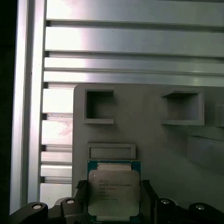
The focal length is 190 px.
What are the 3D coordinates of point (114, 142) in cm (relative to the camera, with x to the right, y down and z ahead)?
(0.4, 3.7, 22.7)

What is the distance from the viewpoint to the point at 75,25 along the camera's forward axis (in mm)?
238

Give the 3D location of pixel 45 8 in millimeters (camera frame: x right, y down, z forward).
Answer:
(-85, -133, 233)

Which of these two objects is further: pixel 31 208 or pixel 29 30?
pixel 29 30

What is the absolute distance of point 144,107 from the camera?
0.230 m

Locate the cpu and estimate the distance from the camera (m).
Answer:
[113, 187], 0.151 m

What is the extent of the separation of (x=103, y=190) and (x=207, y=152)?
4.51 inches

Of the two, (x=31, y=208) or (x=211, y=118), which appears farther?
(x=211, y=118)

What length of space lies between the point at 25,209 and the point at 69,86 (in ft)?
0.524

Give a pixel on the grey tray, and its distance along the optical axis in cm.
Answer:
(154, 145), 23.0 cm

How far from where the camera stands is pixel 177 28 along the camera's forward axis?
9.59 inches

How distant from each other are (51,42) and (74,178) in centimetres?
17.3

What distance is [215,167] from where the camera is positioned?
0.179 meters

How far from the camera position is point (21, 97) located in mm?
228

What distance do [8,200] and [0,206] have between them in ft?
0.192

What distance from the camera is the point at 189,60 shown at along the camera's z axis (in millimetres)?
242

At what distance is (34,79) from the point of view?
231 mm

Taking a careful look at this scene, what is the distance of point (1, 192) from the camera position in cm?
102.6
